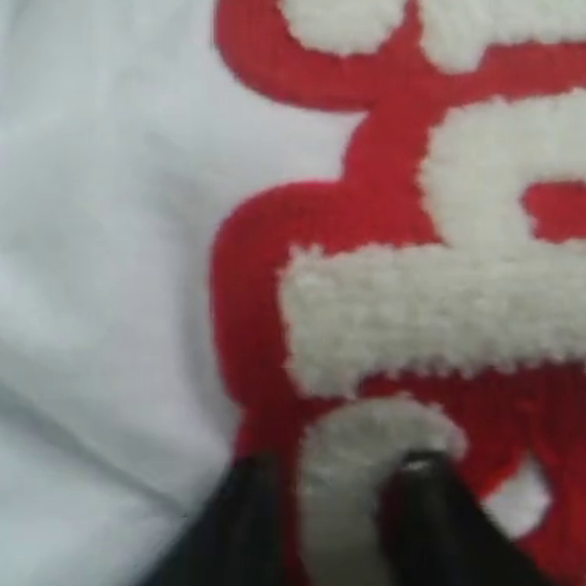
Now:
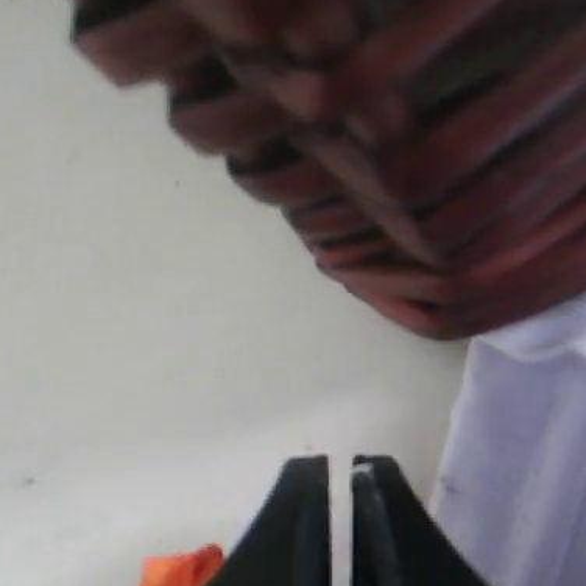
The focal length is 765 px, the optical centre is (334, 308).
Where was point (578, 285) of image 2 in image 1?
out of view
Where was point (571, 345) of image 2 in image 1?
out of view
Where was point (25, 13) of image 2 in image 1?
out of view
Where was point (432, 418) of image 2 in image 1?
out of view
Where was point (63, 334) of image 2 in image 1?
out of view
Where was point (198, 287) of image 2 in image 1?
out of view
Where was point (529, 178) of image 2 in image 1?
out of view
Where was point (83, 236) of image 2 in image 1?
out of view
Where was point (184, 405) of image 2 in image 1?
out of view
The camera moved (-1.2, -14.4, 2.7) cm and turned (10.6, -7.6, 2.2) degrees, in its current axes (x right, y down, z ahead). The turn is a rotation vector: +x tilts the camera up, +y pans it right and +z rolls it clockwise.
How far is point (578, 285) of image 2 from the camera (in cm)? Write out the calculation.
In image 1: out of view, so can't triangulate
Depth ≈ 12.2 cm
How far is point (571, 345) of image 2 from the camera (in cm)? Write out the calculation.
In image 1: out of view, so can't triangulate
Depth ≈ 11.9 cm
